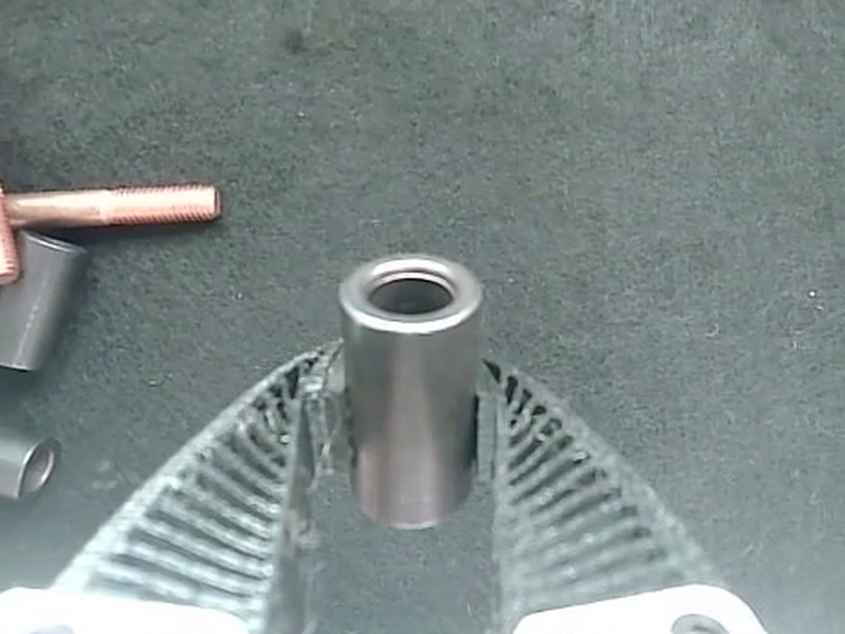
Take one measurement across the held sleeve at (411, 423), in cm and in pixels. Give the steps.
Physical size: about 4.1 cm
Endpoints: (411, 255), (411, 528)
Size in pixels = 528 - 255 = 273 px
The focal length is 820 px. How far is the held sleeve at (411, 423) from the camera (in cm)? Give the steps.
Depth = focal length * physical size / size in pixels = 820 * 4.1 / 273 = 12.3 cm
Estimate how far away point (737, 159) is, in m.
0.222
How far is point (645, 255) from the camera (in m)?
0.221
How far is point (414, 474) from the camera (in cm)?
11.8
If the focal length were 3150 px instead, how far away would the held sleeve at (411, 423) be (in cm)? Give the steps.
Depth = focal length * physical size / size in pixels = 3150 * 4.1 / 273 = 47.3 cm
